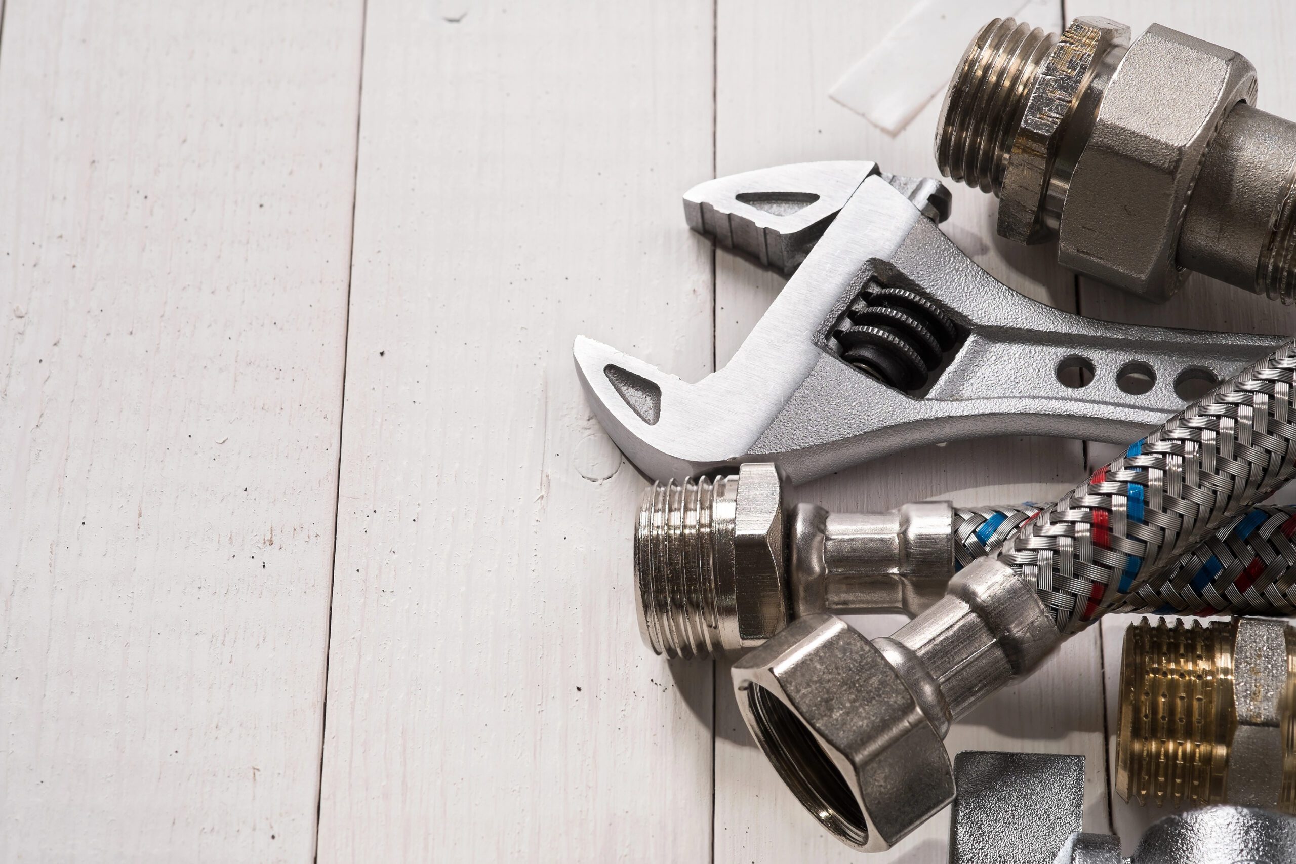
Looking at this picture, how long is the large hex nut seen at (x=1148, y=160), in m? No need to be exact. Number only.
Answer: 0.03
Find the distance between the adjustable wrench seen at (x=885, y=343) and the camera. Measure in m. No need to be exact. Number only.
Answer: 0.25
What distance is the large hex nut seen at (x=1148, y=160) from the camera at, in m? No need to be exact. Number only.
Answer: 0.24
